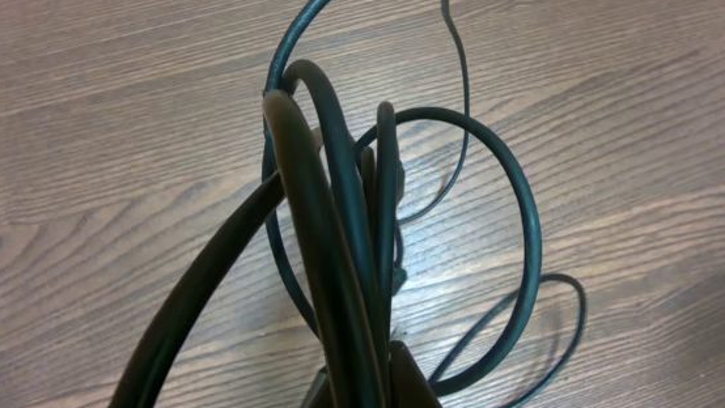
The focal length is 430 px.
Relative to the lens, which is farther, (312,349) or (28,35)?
(28,35)

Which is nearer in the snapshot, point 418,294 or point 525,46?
point 418,294

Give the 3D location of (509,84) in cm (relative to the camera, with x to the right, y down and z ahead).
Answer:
(12.6, -10.2, 35.8)

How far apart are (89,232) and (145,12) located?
0.182 m

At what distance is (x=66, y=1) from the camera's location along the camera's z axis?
0.354 m

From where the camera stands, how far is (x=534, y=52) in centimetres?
36.5

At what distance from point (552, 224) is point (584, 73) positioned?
139 mm

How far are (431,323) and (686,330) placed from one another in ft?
0.689

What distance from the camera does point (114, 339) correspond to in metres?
0.307

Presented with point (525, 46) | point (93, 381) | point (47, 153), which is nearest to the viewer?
point (93, 381)

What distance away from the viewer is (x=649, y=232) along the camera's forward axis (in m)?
0.340

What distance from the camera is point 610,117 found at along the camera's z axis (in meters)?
0.357

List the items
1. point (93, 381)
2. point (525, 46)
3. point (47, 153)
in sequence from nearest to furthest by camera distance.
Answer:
point (93, 381) → point (47, 153) → point (525, 46)

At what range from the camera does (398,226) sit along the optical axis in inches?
13.05

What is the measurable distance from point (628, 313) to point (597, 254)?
52 millimetres

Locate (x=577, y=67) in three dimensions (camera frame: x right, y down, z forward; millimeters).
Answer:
(190, -120, 364)

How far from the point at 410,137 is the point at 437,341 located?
16.1 cm

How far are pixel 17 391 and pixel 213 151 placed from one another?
8.33 inches

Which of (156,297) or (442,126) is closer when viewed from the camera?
(156,297)

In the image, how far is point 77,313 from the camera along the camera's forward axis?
12.19 inches

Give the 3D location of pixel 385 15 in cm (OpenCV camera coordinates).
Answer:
(2.0, -16.2, 36.5)

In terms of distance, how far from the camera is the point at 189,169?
33.2cm

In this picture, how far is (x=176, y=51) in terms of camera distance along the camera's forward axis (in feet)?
1.148
